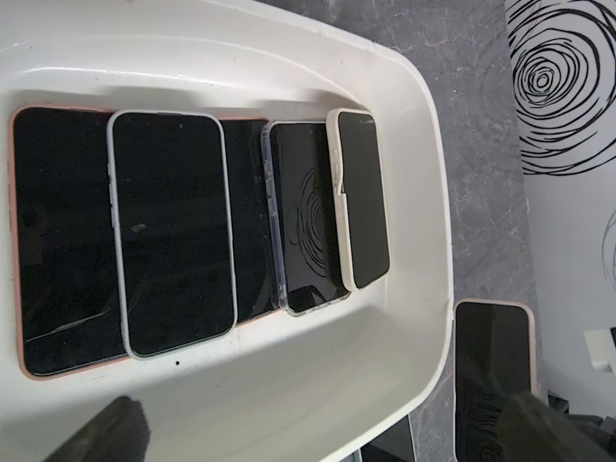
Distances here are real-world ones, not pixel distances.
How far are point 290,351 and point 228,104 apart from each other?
0.200m

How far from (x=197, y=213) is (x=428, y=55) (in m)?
0.355

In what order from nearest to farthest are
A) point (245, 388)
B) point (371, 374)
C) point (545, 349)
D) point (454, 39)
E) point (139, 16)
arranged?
point (139, 16), point (245, 388), point (371, 374), point (454, 39), point (545, 349)

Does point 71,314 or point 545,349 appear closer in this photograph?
point 71,314

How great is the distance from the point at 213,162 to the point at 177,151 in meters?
0.026

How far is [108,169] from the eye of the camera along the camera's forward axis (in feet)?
0.771

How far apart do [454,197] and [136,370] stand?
397 mm

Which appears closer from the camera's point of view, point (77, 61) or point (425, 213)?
point (77, 61)

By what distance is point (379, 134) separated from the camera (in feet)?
1.239

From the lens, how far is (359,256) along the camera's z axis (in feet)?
1.114

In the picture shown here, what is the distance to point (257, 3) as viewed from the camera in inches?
8.96

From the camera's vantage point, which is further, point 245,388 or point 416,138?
point 416,138

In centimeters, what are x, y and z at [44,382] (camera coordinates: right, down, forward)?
(-15.3, 8.1, 23.6)

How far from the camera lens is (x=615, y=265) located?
575 mm

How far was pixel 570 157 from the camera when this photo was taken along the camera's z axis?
0.595 m

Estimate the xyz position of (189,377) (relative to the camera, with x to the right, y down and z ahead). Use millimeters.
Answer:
(-85, 97, 289)

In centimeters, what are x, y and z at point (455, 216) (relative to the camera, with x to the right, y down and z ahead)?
(19.2, -1.9, 49.1)

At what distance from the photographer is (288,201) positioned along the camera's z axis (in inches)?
12.23

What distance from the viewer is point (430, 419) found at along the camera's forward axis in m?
0.459

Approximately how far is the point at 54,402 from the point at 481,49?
1.976 ft

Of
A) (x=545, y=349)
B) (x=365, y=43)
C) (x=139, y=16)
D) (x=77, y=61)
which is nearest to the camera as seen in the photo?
(x=139, y=16)

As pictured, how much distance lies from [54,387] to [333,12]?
36.4cm

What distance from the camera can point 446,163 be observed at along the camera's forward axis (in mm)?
479
